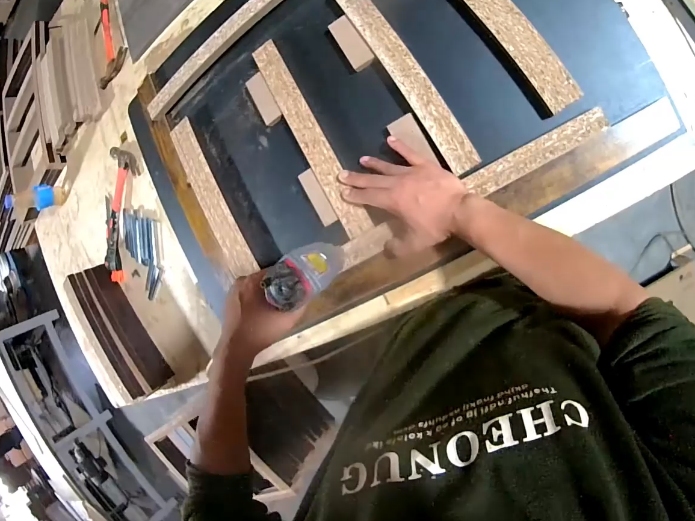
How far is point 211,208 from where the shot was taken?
1.841 feet

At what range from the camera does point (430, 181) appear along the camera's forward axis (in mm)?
402

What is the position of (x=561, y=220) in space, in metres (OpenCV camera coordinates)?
(0.279, -0.049, 0.424)

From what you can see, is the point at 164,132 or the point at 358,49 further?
the point at 164,132

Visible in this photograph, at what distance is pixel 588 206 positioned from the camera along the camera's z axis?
40.5cm

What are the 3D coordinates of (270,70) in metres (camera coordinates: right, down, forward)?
(-0.114, -0.267, 0.469)

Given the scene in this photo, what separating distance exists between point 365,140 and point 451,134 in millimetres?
112

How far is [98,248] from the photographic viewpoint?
77.1 cm

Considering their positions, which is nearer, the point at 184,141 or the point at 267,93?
the point at 267,93

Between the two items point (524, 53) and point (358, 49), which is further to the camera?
point (358, 49)

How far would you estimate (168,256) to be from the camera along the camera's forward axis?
0.684m

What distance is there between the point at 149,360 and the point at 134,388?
7.9 cm

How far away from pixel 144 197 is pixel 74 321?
24.38 inches

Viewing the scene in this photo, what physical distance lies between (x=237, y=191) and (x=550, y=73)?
1.554ft

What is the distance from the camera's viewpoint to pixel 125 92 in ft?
2.109

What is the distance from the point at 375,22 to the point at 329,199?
24.6 cm

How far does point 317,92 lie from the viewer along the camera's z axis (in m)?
0.464

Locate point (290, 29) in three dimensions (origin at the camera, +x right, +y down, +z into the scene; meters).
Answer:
(-0.089, -0.329, 0.454)

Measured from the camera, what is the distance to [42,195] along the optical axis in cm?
75.0

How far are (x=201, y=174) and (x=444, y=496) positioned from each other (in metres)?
0.547

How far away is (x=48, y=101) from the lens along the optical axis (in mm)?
686
